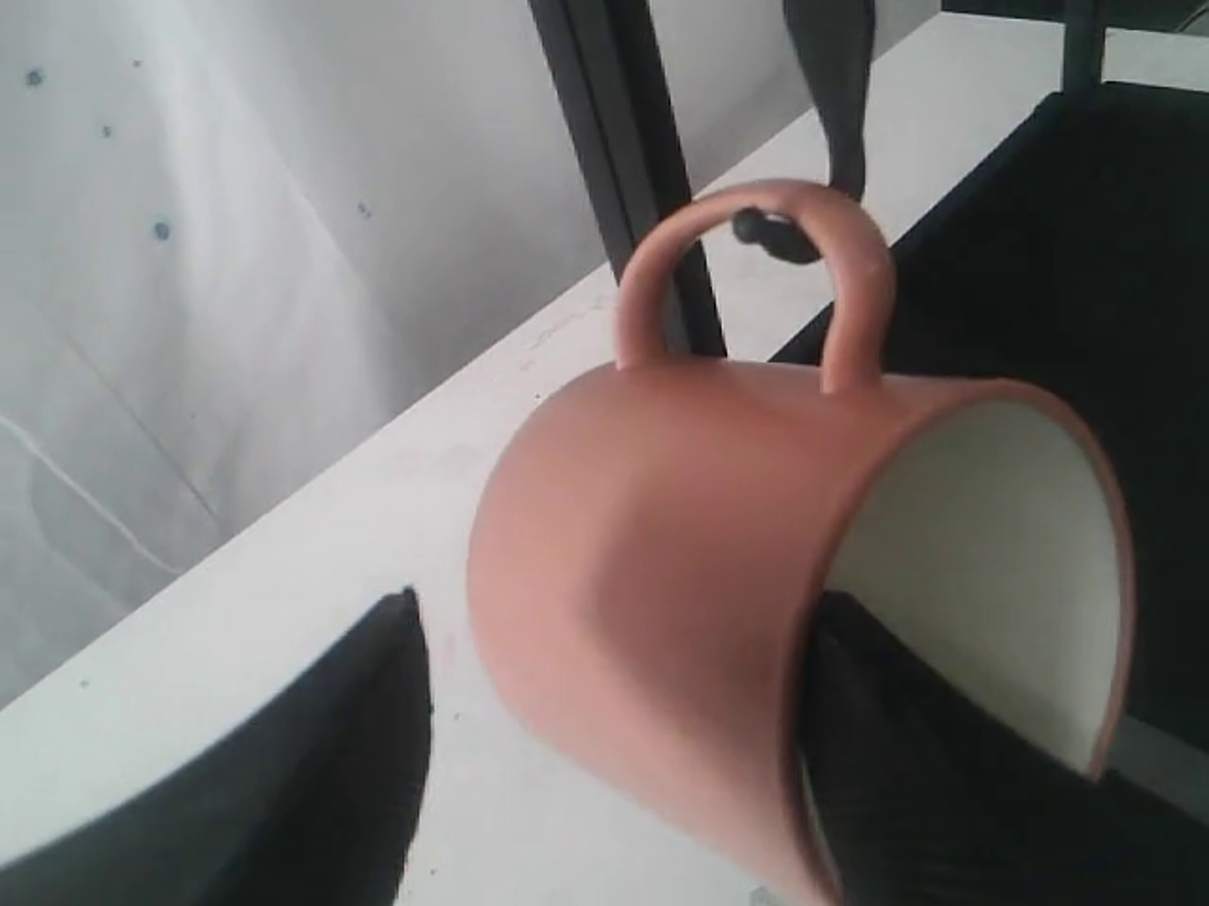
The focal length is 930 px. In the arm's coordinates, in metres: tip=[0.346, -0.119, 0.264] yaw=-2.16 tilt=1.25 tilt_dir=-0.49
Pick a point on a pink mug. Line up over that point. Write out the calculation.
Pink mug: at (718, 565)
Where the gripper would land: (629, 691)
Gap right in the picture ≈ 0.015 m
Gap up in the picture ≈ 0.006 m
Picture right, in the arm's axes = (cos(yaw), sin(yaw)) = (cos(-2.16), sin(-2.16)) = (-0.556, -0.831)
Picture up, in the arm's axes = (-sin(yaw), cos(yaw)) = (0.831, -0.556)
Move = gap right * picture right + gap up * picture up = 0.015 * (-0.556, -0.831) + 0.006 * (0.831, -0.556) = (-0.003, -0.016) m
New position = tip + move = (0.346, -0.119) + (-0.003, -0.016) = (0.343, -0.135) m
Distance to move = sqrt((-0.003)^2 + (-0.016)^2) = 0.016 m
Lined up to begin with (within 0.02 m)? 0.016 < 0.02, so yes
